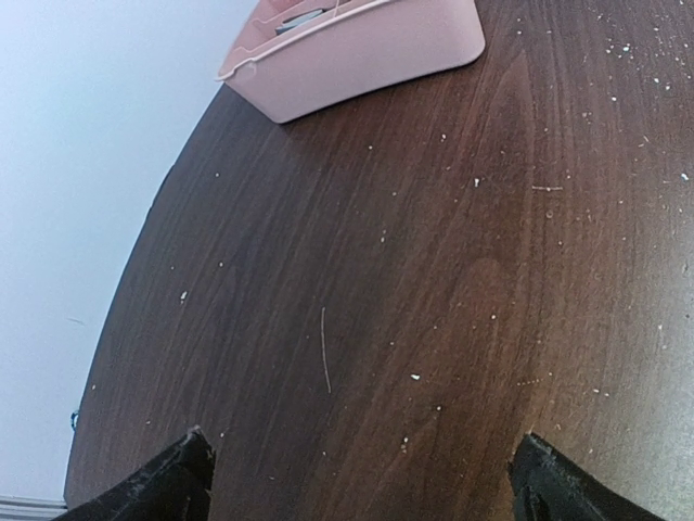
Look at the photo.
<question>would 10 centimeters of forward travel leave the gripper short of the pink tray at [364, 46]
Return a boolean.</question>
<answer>True</answer>
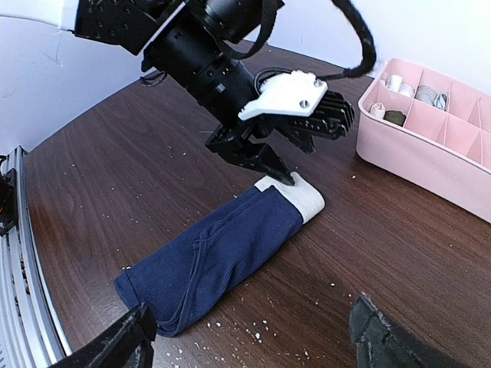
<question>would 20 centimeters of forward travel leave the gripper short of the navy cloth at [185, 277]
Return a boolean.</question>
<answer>False</answer>
